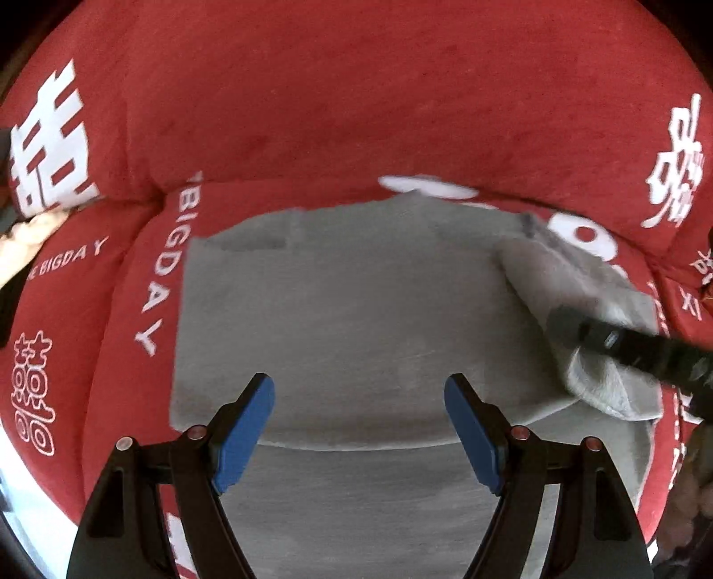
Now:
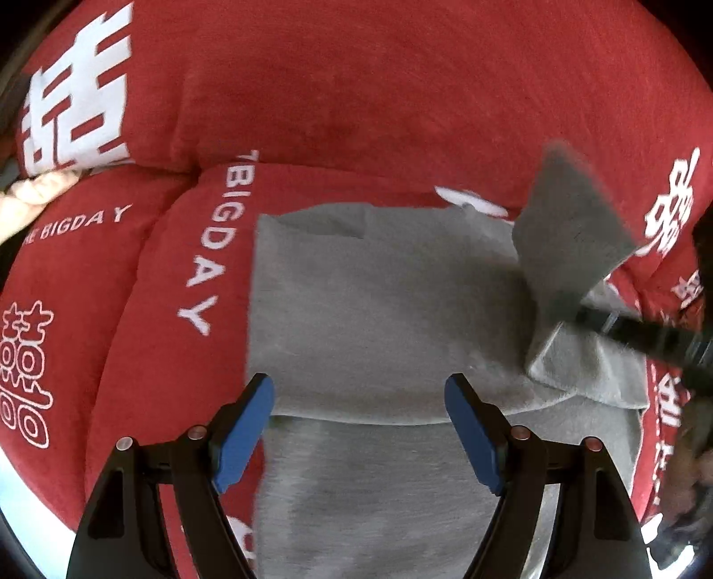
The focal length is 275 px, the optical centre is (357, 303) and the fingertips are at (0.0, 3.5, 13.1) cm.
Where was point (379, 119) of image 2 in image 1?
[315, 122]
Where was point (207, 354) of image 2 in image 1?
[153, 373]
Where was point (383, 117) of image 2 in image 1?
[320, 120]
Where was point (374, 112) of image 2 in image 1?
[310, 117]
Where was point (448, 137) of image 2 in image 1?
[391, 126]
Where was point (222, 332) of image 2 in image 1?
[164, 353]
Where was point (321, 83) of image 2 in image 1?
[252, 99]
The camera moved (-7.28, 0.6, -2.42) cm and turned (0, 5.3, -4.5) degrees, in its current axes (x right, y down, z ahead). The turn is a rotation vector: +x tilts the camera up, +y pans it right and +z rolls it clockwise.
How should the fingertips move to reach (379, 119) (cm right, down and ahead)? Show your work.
Match in image 1: (315, 122)
Lens distortion: too large to triangulate
Depth ≈ 19.8 cm
Right of the camera ≈ 1.8 cm
Down from the camera ≈ -15.8 cm
From the fingertips = (right, down, depth) − fingertips = (1.8, -15.8, 19.8) − (0.0, 3.5, 13.1) = (1.8, -19.3, 6.7) cm
Between the fingers? no
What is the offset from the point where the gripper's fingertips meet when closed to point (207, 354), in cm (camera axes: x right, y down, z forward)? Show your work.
Match in image 1: (153, 373)
Lens distortion: too large to triangulate
Depth ≈ 18.1 cm
Right of the camera ≈ -11.2 cm
Down from the camera ≈ 3.8 cm
From the fingertips = (right, down, depth) − fingertips = (-11.2, 3.8, 18.1) − (0.0, 3.5, 13.1) = (-11.2, 0.3, 5.0) cm
Between the fingers? no
